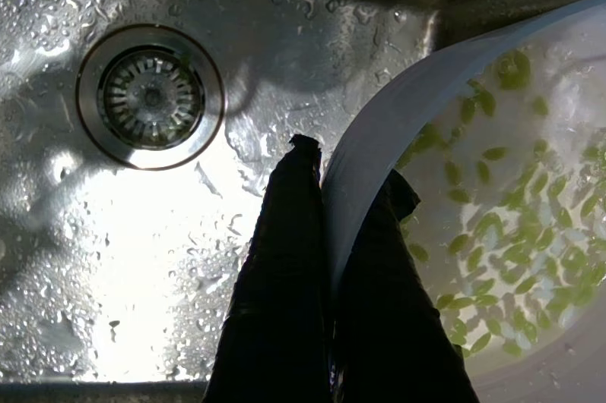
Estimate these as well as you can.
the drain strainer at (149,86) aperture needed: 11.5 cm.
